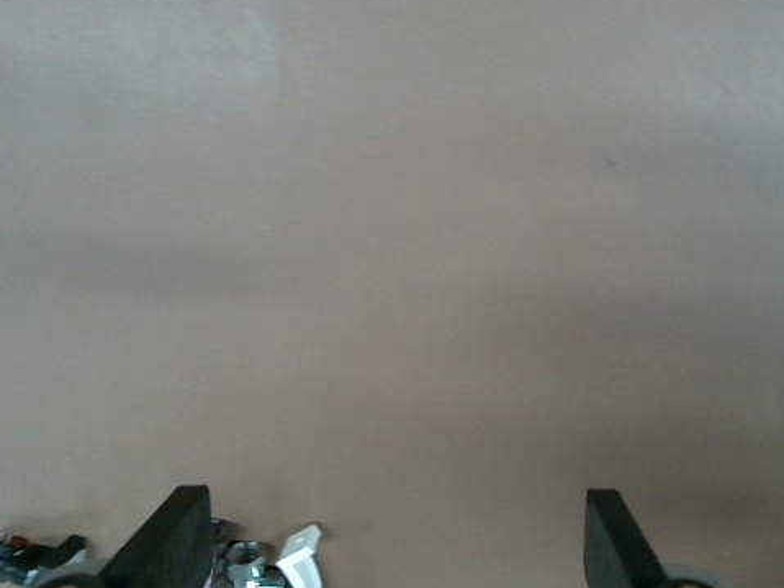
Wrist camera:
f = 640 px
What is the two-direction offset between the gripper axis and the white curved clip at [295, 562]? Move 8.5 centimetres left and 14.7 centimetres down.
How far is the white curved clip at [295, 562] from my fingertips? I'd put it at 29.9 centimetres.
